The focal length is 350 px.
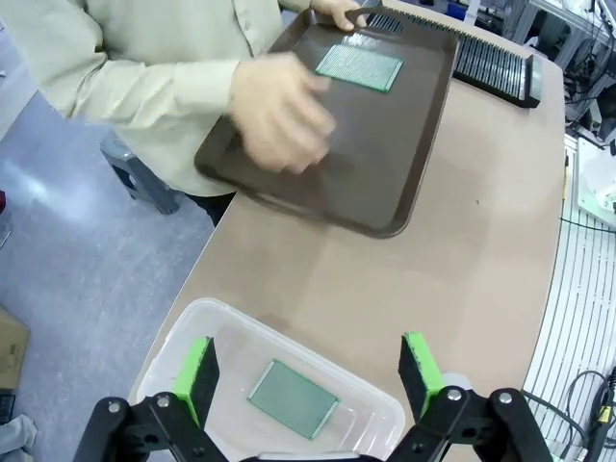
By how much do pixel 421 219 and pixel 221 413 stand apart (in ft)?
1.500

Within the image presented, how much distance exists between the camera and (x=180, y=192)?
5.305ft

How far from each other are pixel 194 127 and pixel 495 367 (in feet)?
2.079

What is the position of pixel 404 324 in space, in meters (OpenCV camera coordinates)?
(0.150, 0.140, 0.517)

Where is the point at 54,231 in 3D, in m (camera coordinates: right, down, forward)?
(-1.445, -0.020, 1.601)

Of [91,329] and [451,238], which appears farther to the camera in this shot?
[91,329]

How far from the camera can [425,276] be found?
0.541 meters

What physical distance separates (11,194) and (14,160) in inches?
12.49

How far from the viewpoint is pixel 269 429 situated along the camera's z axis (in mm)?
469

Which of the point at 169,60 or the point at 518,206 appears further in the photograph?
the point at 518,206

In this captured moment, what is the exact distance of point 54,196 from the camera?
5.541 ft

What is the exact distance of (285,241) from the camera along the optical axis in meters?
0.576

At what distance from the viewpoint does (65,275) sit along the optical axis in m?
1.502

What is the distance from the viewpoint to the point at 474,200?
58.4 cm

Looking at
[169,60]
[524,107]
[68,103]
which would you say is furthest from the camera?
[524,107]

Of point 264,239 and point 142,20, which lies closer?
point 142,20

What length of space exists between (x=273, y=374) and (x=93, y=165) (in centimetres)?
184.1

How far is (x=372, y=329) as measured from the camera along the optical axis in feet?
1.698

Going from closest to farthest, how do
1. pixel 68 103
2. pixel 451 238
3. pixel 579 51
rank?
pixel 68 103 → pixel 451 238 → pixel 579 51

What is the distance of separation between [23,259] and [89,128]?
0.923m

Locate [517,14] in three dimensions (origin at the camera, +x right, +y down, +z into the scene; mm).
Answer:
(1285, -1357, 1549)

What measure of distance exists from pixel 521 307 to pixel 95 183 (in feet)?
6.576

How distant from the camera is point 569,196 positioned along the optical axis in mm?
726
